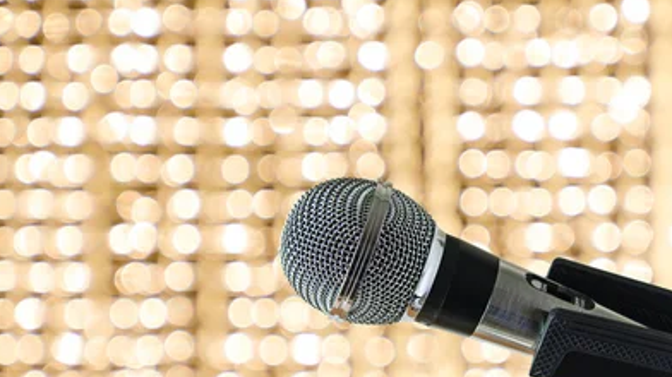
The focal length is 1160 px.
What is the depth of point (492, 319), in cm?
39.4
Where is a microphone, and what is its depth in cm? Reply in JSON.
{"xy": [475, 292], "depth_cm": 39.3}
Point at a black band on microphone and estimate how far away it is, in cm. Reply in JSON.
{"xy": [460, 288], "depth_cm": 39.3}
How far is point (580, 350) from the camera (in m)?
0.384
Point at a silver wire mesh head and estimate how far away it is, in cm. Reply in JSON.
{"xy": [338, 245], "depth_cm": 39.7}
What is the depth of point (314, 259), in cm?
40.1
